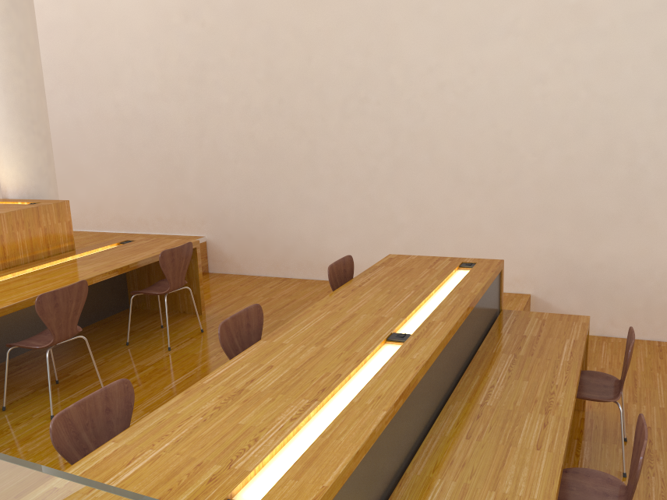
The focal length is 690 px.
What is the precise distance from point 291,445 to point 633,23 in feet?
14.4

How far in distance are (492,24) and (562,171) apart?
128 centimetres

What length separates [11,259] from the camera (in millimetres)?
4716

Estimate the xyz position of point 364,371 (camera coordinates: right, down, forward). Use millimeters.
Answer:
(120, 475, 2685)

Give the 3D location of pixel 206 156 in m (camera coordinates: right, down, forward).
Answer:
(-1.23, -0.91, 6.72)

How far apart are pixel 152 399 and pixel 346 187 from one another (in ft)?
9.66

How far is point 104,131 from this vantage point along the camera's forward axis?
7.13 meters

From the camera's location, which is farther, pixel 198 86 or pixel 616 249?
pixel 198 86

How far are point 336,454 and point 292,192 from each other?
460 centimetres

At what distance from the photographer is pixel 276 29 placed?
6.18 meters

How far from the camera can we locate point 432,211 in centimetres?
596

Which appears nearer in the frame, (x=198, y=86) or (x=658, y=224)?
(x=658, y=224)

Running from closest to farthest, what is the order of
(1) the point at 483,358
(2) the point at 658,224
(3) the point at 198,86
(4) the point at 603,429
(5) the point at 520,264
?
(1) the point at 483,358 → (4) the point at 603,429 → (2) the point at 658,224 → (5) the point at 520,264 → (3) the point at 198,86

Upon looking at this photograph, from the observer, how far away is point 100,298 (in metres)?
5.48

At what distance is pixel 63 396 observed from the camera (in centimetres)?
402

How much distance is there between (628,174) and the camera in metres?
5.31

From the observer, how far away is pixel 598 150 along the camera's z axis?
536cm

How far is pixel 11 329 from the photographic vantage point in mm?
4670

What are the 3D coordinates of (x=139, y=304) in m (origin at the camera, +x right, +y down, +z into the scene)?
(-1.62, 0.46, 5.76)

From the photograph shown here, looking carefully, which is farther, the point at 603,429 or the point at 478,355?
the point at 603,429

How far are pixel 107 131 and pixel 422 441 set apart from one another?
216 inches

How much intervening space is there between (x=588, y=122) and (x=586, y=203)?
62cm

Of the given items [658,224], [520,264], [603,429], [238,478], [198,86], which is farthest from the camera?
[198,86]
